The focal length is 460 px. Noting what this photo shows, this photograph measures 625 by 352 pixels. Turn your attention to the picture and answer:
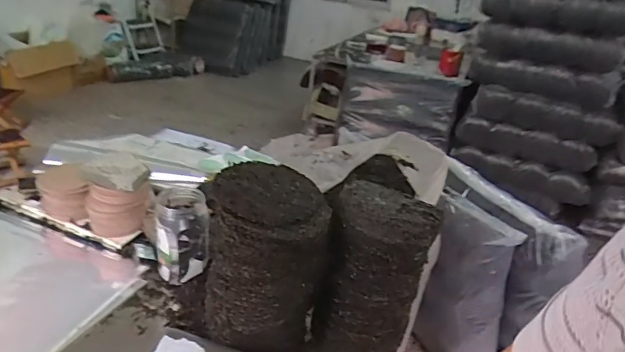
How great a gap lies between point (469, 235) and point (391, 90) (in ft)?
5.718

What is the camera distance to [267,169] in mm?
938

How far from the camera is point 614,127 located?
2.384 meters

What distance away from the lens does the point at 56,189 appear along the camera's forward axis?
47.89 inches

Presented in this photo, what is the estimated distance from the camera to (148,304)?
3.423ft

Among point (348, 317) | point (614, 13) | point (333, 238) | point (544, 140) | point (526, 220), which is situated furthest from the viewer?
point (544, 140)

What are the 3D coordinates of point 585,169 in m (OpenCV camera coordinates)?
(1.490, -0.033, 2.506)

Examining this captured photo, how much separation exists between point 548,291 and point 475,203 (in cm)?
32.4

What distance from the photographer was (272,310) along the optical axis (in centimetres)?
84.0

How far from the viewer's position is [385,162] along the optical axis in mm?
1501

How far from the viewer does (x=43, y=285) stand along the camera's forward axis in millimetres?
1088

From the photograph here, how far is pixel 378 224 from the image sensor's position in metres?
0.850

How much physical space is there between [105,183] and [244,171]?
1.492 ft

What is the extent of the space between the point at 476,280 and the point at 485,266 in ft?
0.158

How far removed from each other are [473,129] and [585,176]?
2.156 feet

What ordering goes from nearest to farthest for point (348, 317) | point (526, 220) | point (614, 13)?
point (348, 317) → point (526, 220) → point (614, 13)

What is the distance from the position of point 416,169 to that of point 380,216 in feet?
2.226

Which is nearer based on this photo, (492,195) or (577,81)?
(492,195)

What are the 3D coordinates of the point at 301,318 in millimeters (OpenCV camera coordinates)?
(-22, 272, 876)

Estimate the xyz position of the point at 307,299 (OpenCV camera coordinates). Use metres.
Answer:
(-0.009, 0.231, 0.856)

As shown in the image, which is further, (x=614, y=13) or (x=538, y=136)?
(x=538, y=136)

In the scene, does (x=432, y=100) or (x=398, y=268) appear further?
(x=432, y=100)

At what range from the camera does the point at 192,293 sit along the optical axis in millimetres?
1072
